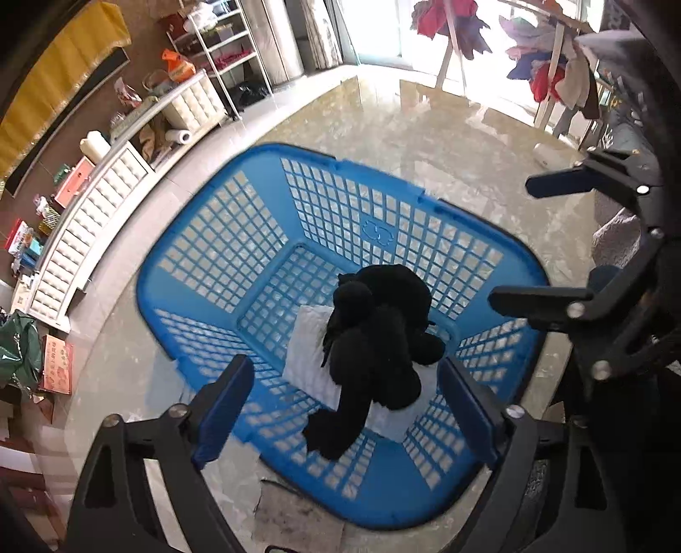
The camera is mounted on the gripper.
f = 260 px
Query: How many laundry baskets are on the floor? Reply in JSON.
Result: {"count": 1}
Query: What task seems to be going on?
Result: Grippers seem to be moving items into or out of a laundry basket.
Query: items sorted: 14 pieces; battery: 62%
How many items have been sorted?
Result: 14 pieces have been sorted.
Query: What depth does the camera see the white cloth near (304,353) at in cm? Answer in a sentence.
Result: The white cloth near (304,353) appears at a camera distance of 20.5 cm.
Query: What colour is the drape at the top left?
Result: Mustard yellow
